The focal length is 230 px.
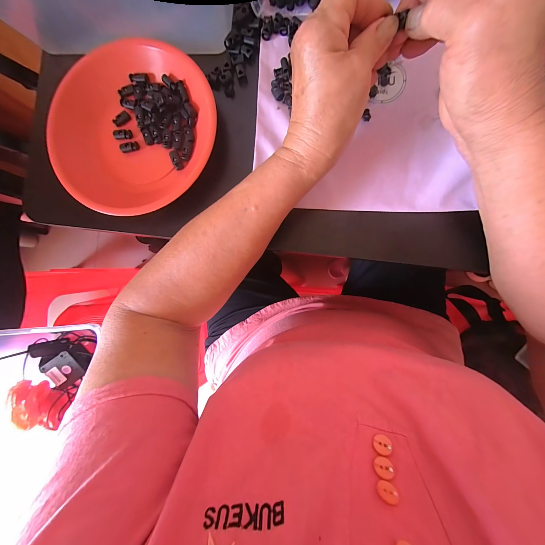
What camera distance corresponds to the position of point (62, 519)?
0.114m

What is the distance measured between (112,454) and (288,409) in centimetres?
11.3

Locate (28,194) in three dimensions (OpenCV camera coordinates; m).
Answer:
(-0.321, -0.102, 0.302)

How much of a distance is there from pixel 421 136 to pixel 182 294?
297 mm

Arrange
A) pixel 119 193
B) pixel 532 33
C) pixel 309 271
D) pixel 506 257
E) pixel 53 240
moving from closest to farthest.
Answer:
pixel 532 33 → pixel 506 257 → pixel 119 193 → pixel 309 271 → pixel 53 240

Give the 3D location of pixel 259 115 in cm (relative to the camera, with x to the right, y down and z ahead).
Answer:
(-1.5, -17.8, 26.1)

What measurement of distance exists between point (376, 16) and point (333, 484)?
326mm

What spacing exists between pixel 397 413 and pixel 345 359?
2.06 inches

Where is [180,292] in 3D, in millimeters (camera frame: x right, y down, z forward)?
(-86, 18, 215)

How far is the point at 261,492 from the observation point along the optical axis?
13.4cm

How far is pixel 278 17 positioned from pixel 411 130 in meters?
0.194

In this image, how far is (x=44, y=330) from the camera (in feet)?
1.514

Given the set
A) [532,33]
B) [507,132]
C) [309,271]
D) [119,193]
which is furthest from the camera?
[309,271]

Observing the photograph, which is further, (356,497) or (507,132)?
(507,132)

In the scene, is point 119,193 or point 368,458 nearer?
point 368,458

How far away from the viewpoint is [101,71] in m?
0.267

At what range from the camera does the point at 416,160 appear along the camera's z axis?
24.6 cm

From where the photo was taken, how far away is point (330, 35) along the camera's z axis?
0.150 m

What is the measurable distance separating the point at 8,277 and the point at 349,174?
2.752 ft

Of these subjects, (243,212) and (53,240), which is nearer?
(243,212)

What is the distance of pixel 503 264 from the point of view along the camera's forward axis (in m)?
0.208

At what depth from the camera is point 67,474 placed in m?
0.132

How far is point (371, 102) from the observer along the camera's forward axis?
25.3 cm
